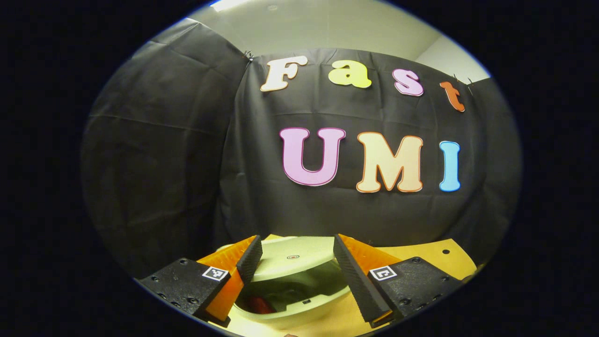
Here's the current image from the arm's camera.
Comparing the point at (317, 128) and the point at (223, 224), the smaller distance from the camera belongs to the point at (317, 128).
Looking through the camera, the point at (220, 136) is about 669 millimeters away.
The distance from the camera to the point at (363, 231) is 596 millimeters.
